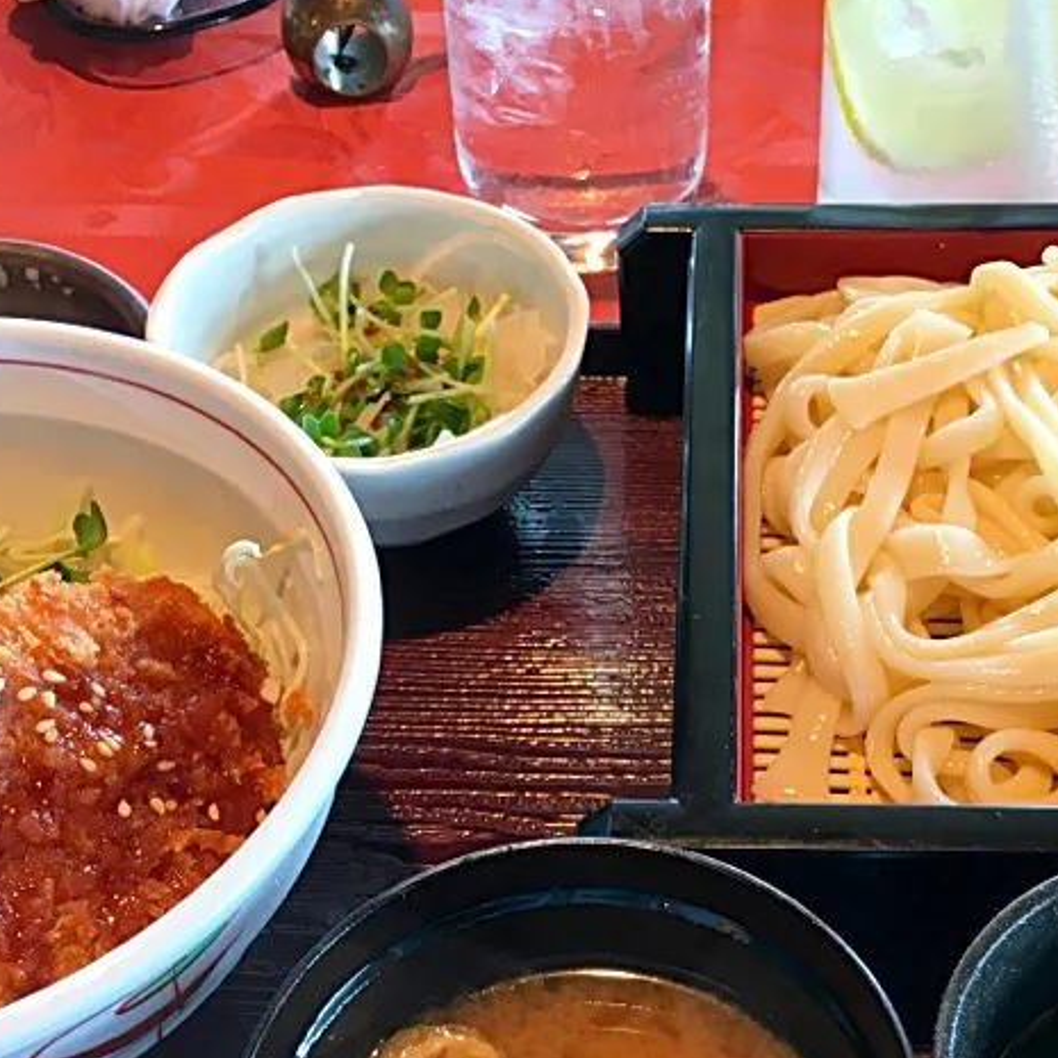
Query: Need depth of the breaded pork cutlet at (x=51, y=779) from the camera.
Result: The depth of the breaded pork cutlet at (x=51, y=779) is 42.1 centimetres.
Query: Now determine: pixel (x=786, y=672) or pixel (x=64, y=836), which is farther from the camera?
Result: Measured from the camera, the farther of pixel (x=786, y=672) and pixel (x=64, y=836) is pixel (x=786, y=672).
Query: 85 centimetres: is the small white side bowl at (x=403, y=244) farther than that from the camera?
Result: nope
